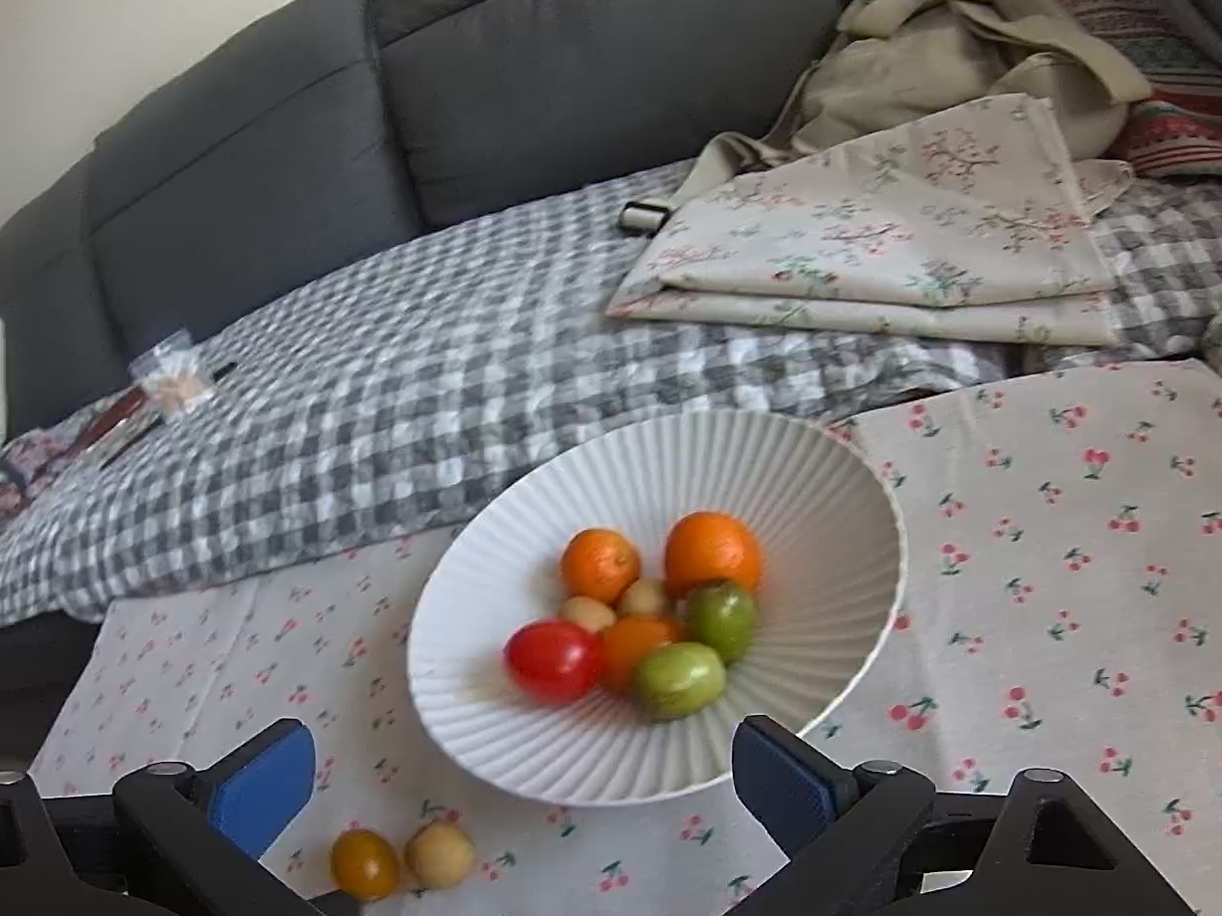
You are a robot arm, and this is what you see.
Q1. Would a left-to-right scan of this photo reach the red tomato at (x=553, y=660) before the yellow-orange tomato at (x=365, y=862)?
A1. No.

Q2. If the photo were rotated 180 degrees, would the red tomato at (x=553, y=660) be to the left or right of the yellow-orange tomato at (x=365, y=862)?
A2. Left.

